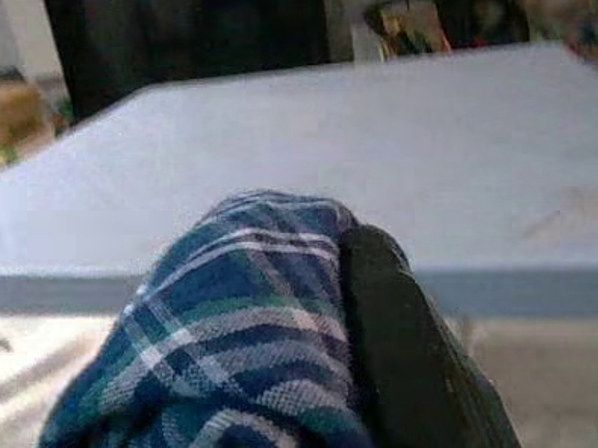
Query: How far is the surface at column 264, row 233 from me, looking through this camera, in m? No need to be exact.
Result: Around 0.07 m.
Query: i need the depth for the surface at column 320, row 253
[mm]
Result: The depth is 76 mm.
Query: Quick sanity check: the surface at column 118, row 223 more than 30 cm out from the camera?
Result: Yes
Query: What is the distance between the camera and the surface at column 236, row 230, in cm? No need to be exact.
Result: Maybe 7 cm.
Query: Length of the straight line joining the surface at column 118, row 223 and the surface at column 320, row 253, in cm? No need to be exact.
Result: 47 cm
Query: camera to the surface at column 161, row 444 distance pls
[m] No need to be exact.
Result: The surface at column 161, row 444 sits about 0.06 m away.
